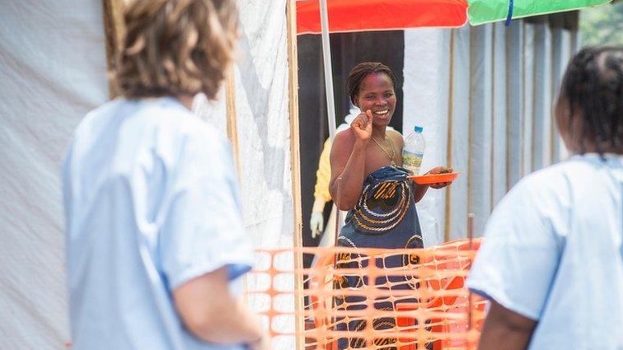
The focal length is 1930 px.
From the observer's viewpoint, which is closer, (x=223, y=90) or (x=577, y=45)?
(x=223, y=90)

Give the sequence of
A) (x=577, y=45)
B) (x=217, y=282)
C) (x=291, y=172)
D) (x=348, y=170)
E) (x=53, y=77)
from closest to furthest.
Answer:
1. (x=217, y=282)
2. (x=53, y=77)
3. (x=291, y=172)
4. (x=348, y=170)
5. (x=577, y=45)

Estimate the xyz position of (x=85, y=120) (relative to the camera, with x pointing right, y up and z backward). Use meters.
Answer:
(-0.46, 0.11, -3.96)

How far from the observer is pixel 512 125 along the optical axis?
20.8 meters

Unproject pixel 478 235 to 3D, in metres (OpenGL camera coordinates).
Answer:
(1.66, -0.60, -19.25)

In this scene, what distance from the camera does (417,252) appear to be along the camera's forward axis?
6.40 metres

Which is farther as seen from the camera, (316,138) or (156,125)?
(316,138)

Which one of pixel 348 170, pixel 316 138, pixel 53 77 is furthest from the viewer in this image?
pixel 316 138

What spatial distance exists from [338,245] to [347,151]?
54 centimetres

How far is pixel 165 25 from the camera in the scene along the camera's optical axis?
147 inches

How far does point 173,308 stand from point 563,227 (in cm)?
85

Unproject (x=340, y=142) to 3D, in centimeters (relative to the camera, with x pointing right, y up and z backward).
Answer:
(16, 18, -1032)

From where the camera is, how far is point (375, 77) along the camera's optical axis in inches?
415

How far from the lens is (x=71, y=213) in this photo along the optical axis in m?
3.87

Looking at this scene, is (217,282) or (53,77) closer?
(217,282)

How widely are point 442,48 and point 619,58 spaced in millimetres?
12067

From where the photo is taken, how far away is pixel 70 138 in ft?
18.6

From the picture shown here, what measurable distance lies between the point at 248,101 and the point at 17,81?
5.05ft

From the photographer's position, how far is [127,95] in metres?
3.88

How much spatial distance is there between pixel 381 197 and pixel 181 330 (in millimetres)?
6360

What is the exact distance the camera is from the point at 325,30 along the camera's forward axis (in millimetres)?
12064

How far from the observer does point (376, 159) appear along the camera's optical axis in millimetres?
10220

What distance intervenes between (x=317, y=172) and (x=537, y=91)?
7.92 meters
